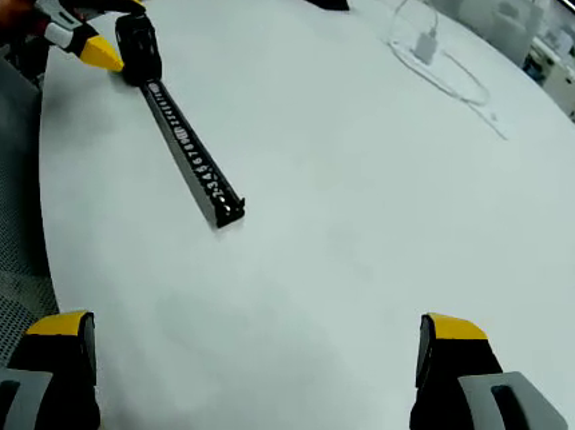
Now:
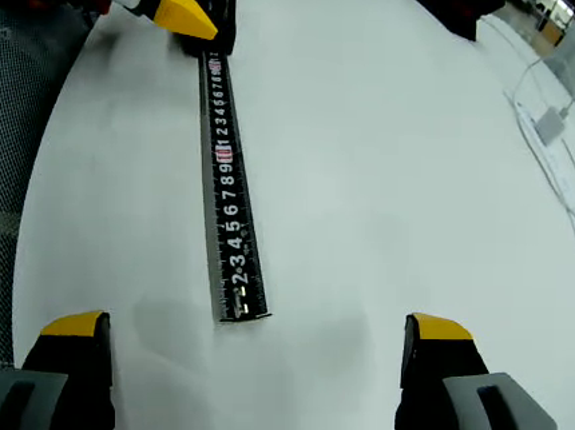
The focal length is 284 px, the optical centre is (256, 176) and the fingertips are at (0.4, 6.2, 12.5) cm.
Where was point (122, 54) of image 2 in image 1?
[77, 103]
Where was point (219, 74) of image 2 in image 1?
[159, 92]
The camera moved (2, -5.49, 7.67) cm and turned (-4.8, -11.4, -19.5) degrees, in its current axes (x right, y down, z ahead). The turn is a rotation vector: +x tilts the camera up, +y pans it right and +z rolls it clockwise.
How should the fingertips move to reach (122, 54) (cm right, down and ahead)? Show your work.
Match in image 1: (77, 103)
Lens distortion: too large to triangulate
Depth by eye: about 24.9 cm
Right of the camera: about -13.8 cm
Down from the camera: about -12.7 cm
Offset = (right, down, depth) - fingertips = (-13.8, -12.7, 24.9) - (0.4, 6.2, 12.5) = (-14.2, -18.9, 12.4) cm
If I closed now, would that point be between the fingertips? no
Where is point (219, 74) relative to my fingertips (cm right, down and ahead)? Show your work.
Match in image 1: (159, 92)
Lens distortion: too large to triangulate
Depth by eye: about 22.1 cm
Right of the camera: about -3.0 cm
Down from the camera: about -8.4 cm
Offset = (right, down, depth) - fingertips = (-3.0, -8.4, 22.1) - (0.4, 6.2, 12.5) = (-3.4, -14.6, 9.6) cm
If I closed now, would that point be between the fingertips? no
